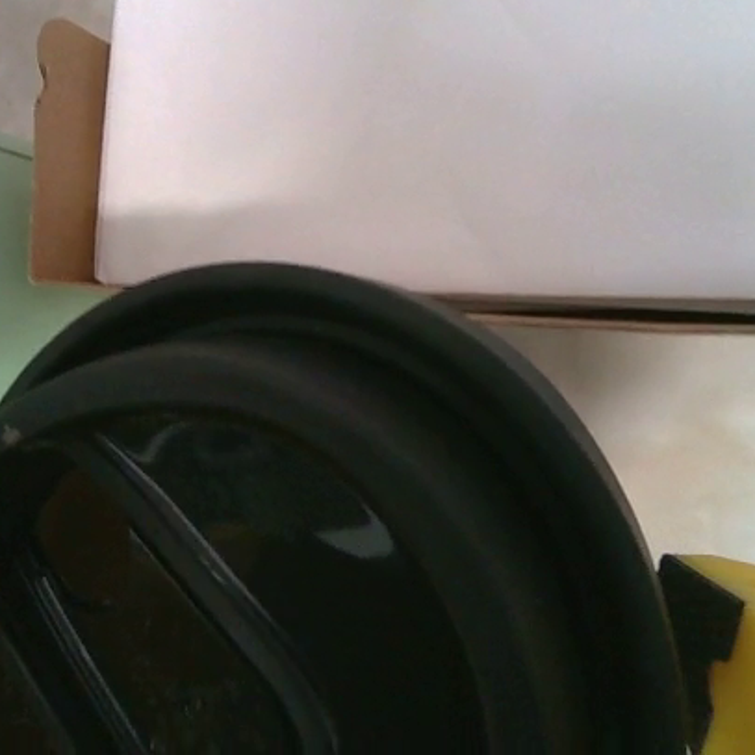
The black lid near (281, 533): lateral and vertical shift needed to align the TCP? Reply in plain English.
The horizontal and vertical correction to target the black lid near (281, 533) is 0.2cm left and 2.4cm up.
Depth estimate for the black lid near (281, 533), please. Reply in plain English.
The estimated depth of the black lid near (281, 533) from the camera is 6.9cm.
